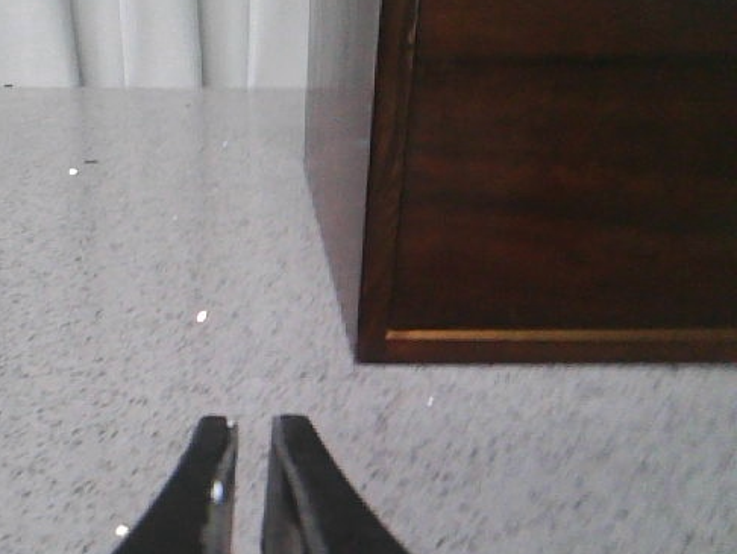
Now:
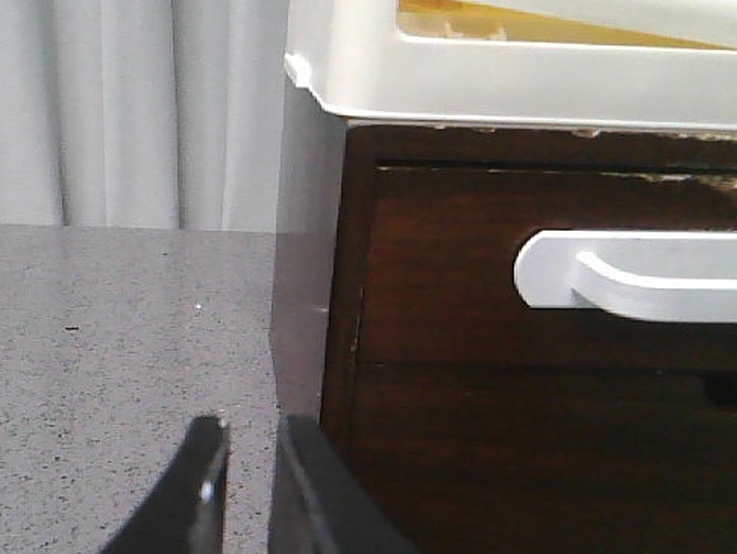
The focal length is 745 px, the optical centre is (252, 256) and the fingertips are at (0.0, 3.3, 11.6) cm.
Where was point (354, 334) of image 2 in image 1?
[412, 18]
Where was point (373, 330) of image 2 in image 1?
[435, 11]
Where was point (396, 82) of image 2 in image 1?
out of view
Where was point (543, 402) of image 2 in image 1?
[635, 105]
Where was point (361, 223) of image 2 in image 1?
out of view
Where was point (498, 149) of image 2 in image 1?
out of view
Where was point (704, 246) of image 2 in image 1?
out of view
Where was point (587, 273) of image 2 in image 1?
out of view
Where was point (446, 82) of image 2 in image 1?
out of view
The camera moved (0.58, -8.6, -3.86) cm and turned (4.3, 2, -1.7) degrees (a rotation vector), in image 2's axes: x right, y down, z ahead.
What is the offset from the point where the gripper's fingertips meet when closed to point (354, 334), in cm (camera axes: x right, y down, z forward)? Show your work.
Same point in image 1: (412, 18)
Lens distortion: small
Without the rotation = (412, 18) rotated by (-4.3, -2, 1.7) degrees = (388, 84)
Shift in y = 84 − 334 = -250 px
Pixels from centre = 84 − 256 = -172 px
Depth = (focal length × move down − pixels from centre × move ahead) ÷ shift = (745 × (-8.6) − (-172) × (-3.86)) ÷ (-250) = (-6407 − 663.92) ÷ (-250) = -7070.92 ÷ (-250) = 28.3 cm
Right of the camera = (x − centre x) × depth ÷ focal length = (354 − 252) × 28.3 ÷ 745 = 3.9 cm
Down from the camera = (y − centre y) × depth ÷ focal length = (334 − 256) × 28.3 ÷ 745 = 3.0 cm
Offset = (right, down, depth) − fingertips = (3.9, 3.0, 28.3) − (0.0, 3.3, 11.6) = (3.9, -0.3, 16.7) cm
Between the fingers? no
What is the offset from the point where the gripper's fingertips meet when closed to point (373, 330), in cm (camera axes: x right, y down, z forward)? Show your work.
Same point in image 1: (435, 11)
Lens distortion: small
Without the rotation = (435, 11) rotated by (-4.3, -2, 1.7) degrees = (410, 78)
Shift in y = 78 − 330 = -252 px
Pixels from centre = 78 − 256 = -178 px
Depth = (focal length × move down − pixels from centre × move ahead) ÷ shift = (745 × (-8.6) − (-178) × (-3.86)) ÷ (-252) = (-6407 − 687.08) ÷ (-252) = -7094.08 ÷ (-252) = 28.2 cm
Right of the camera = (x − centre x) × depth ÷ focal length = (373 − 252) × 28.2 ÷ 745 = 4.6 cm
Down from the camera = (y − centre y) × depth ÷ focal length = (330 − 256) × 28.2 ÷ 745 = 2.8 cm
Offset = (right, down, depth) − fingertips = (4.6, 2.8, 28.2) − (0.0, 3.3, 11.6) = (4.6, -0.5, 16.6) cm
Between the fingers? no
